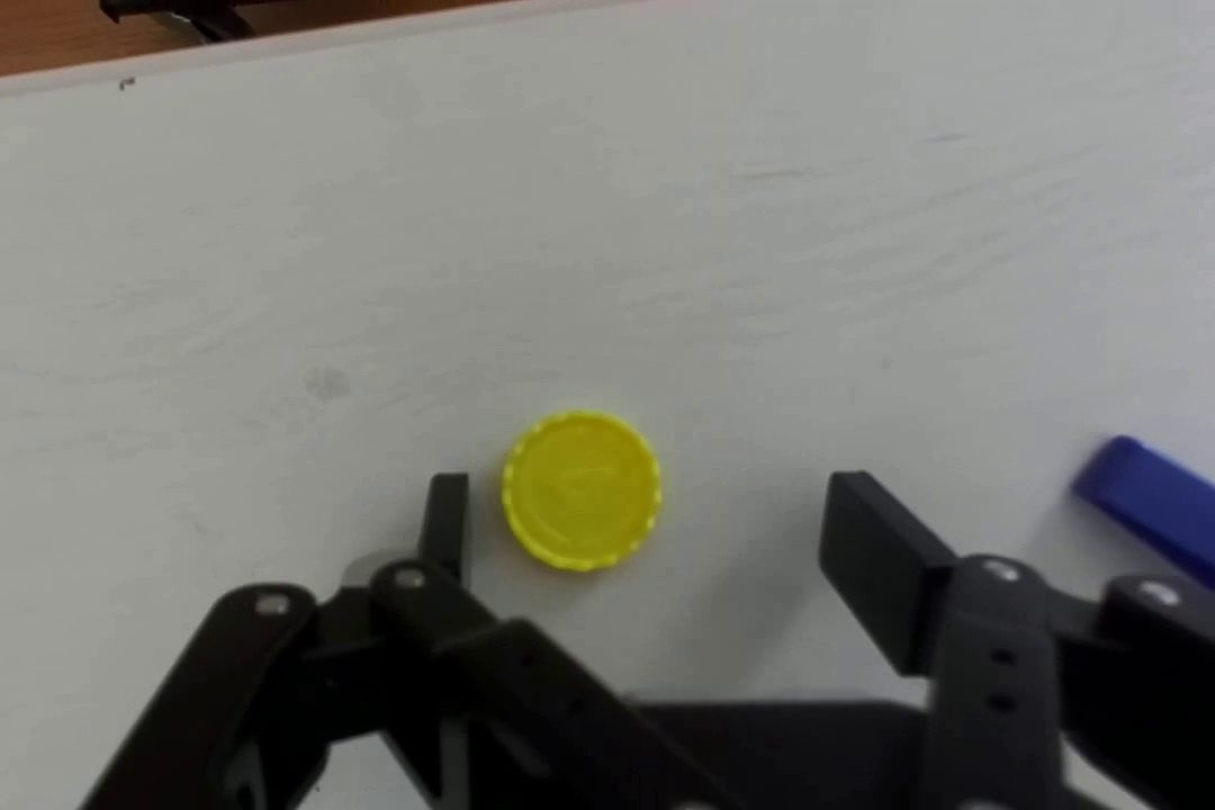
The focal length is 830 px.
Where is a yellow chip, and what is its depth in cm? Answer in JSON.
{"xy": [581, 491], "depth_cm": 16.4}
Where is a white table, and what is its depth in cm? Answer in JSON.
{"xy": [114, 339], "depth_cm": 16.3}
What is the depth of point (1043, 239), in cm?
16.8
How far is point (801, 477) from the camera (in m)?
0.168
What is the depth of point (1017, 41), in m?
0.167
